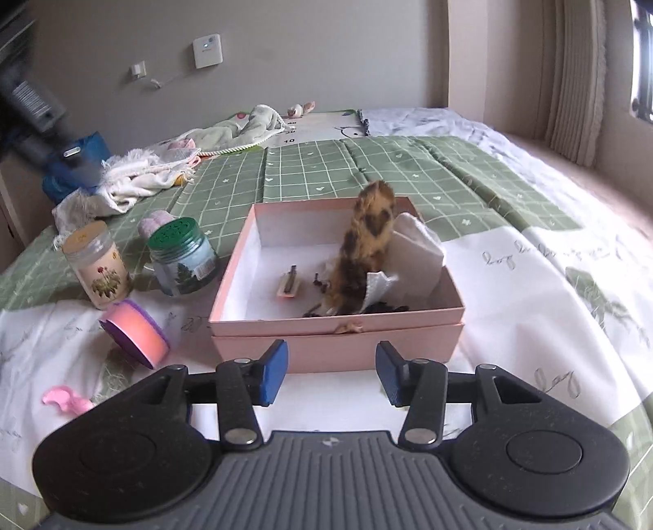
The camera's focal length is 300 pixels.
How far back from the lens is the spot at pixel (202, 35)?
Seen from the camera, the spot at pixel (202, 35) lies at a depth of 100.3cm.
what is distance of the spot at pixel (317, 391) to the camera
The photo places the spot at pixel (317, 391) at a depth of 22.9cm.
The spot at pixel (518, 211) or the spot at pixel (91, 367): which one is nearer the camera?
For the spot at pixel (518, 211) versus the spot at pixel (91, 367), closer to the camera is the spot at pixel (91, 367).
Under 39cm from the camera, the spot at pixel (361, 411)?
yes
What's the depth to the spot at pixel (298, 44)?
The camera sees the spot at pixel (298, 44) at a depth of 111.3cm.
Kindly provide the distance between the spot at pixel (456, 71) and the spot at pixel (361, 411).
The distance of the spot at pixel (456, 71) from the spot at pixel (361, 411) is about 154.4cm.
